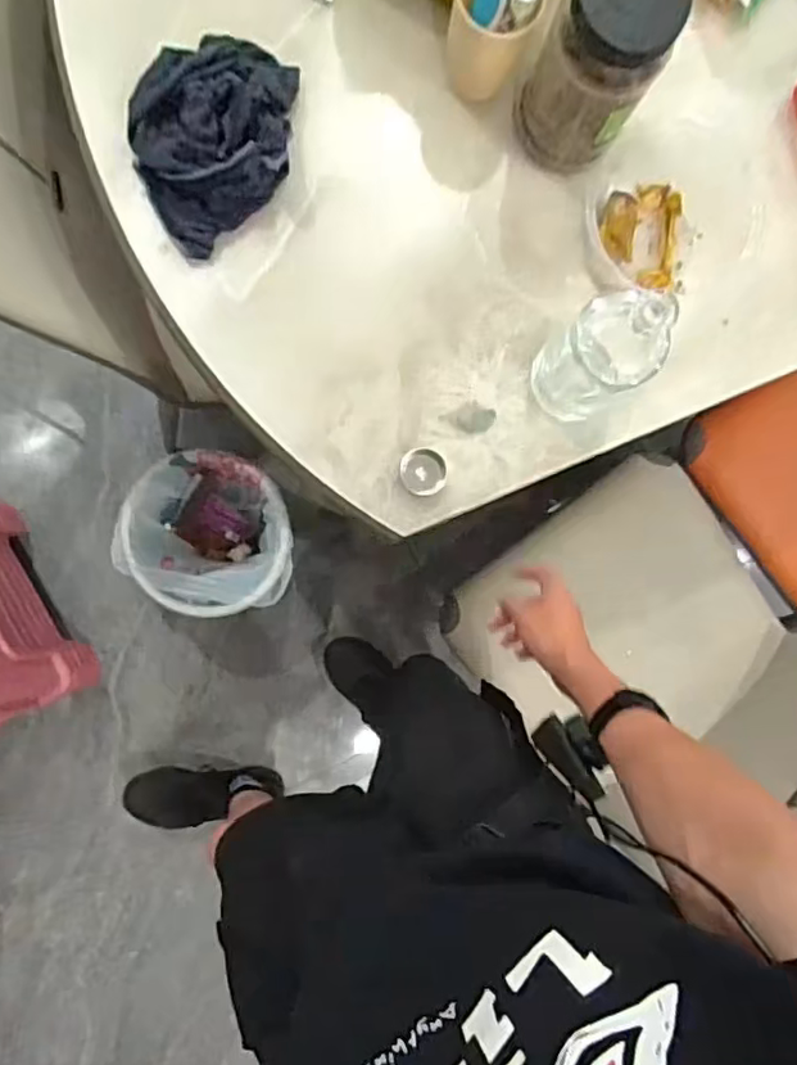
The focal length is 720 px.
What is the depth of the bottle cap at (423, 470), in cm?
71.3
